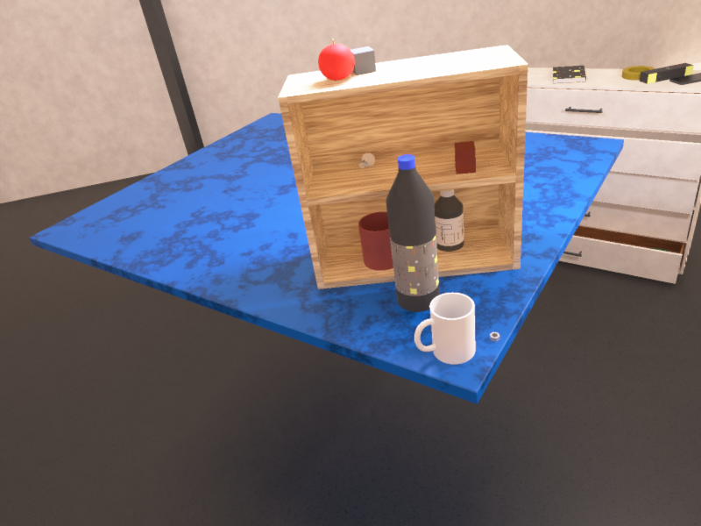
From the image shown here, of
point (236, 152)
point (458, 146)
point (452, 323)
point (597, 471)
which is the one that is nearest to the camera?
point (452, 323)

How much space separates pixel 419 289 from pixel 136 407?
1.480m

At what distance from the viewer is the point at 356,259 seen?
1.254 metres

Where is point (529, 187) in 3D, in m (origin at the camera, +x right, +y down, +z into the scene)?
(0.486, -0.206, 1.466)

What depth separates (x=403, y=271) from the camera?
1.040m

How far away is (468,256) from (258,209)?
674 mm

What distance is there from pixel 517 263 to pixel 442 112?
14.00 inches

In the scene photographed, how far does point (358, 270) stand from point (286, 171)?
0.708 meters

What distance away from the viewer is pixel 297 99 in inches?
38.25

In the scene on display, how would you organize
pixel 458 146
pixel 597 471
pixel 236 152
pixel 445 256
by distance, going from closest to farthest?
pixel 458 146
pixel 445 256
pixel 597 471
pixel 236 152

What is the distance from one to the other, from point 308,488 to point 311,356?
599 mm

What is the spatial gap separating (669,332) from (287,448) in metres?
1.455

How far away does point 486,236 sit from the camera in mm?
1259

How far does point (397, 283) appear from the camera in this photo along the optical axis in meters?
1.076

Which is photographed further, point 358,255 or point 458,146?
point 358,255

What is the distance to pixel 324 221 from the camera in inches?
50.54

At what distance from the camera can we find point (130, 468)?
182.6cm

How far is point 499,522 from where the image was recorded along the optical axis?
1.497 m

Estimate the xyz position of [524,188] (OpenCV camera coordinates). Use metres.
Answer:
(0.471, -0.200, 1.461)

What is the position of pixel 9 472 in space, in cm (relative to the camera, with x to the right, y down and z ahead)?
(-119.2, 73.0, 188.6)

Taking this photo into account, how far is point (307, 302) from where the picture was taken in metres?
1.161

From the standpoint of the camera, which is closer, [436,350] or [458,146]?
[436,350]
